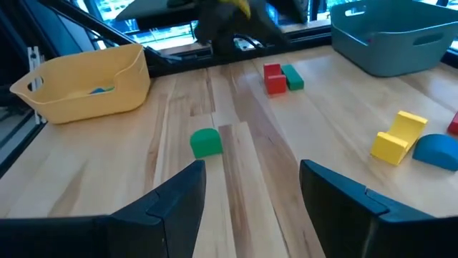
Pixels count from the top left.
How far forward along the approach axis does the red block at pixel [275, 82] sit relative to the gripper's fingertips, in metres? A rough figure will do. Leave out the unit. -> 0.30
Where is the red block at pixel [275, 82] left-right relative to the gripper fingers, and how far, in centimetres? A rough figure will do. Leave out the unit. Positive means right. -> 6
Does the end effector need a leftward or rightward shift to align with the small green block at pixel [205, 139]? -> left
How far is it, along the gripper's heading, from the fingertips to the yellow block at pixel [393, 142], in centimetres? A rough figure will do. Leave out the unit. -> 13
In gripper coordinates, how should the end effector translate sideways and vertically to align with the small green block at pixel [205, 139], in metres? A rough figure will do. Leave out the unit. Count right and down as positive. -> [-0.05, 0.06]
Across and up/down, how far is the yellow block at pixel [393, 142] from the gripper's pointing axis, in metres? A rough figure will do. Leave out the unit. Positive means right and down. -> [0.16, 0.04]
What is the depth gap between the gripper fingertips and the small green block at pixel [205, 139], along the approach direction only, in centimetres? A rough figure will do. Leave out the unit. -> 17
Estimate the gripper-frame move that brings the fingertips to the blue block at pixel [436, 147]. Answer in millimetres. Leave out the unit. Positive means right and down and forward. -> [202, 47, 125]
